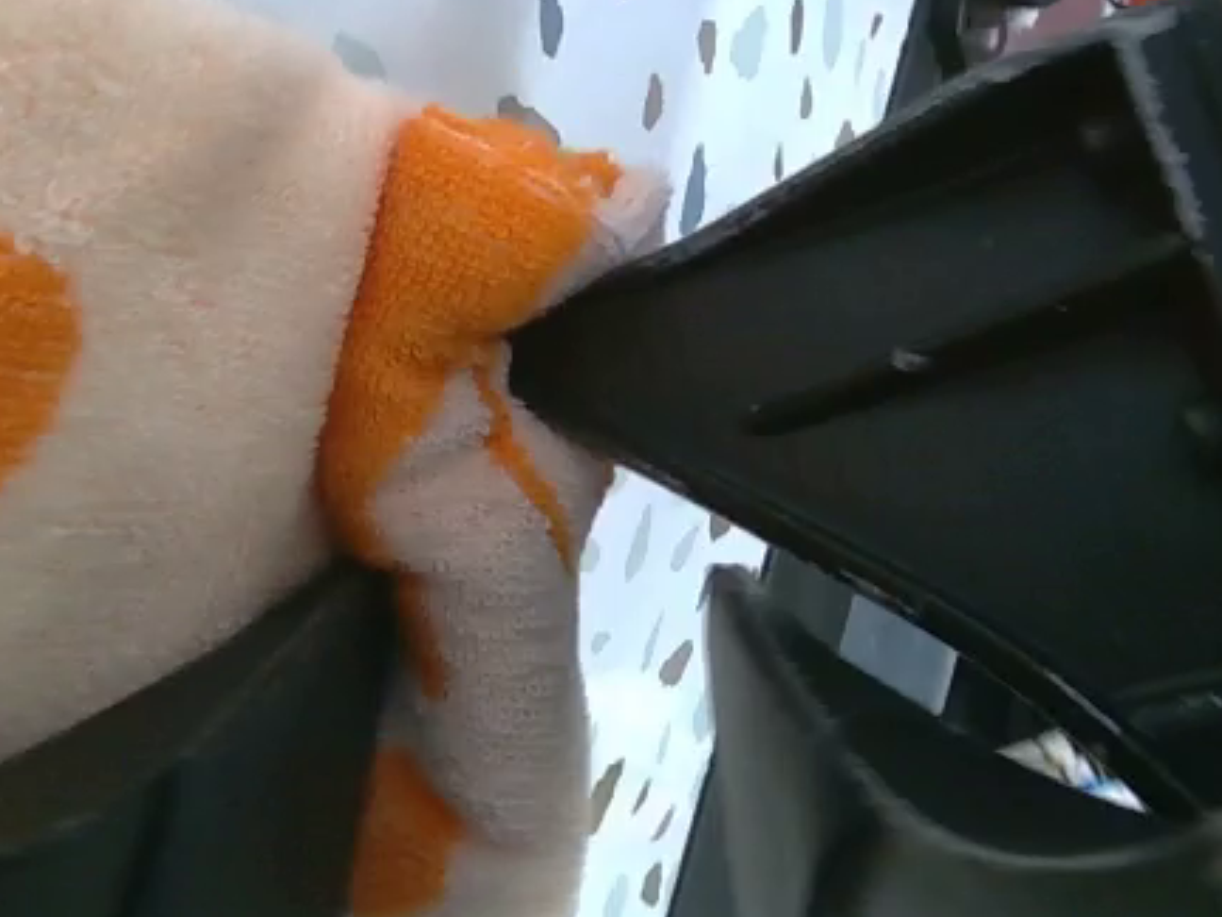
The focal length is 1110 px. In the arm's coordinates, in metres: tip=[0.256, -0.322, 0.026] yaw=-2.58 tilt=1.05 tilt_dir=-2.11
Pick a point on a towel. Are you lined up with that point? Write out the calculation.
Towel: at (100, 312)
Where the gripper would land if lowered vertically: (402, 530)
Offset right in the picture ≈ -0.046 m
Offset up in the picture ≈ 0.049 m
Picture right, in the arm's axes = (cos(yaw), sin(yaw)) = (cos(-2.58), sin(-2.58)) = (-0.846, -0.533)
Picture up, in the arm's axes = (-sin(yaw), cos(yaw)) = (0.533, -0.846)
Move = offset right · picture right + offset up · picture up = -0.046 · (-0.846, -0.533) + 0.049 · (0.533, -0.846) = (0.065, -0.017) m
Target = tip + move = (0.256, -0.322) + (0.065, -0.017) = (0.321, -0.339) m
Length of the move = √(0.065² + (-0.017)²) = 0.067 m
Lined up (within 0.02 m)? 0.067 ≥ 0.02, so no
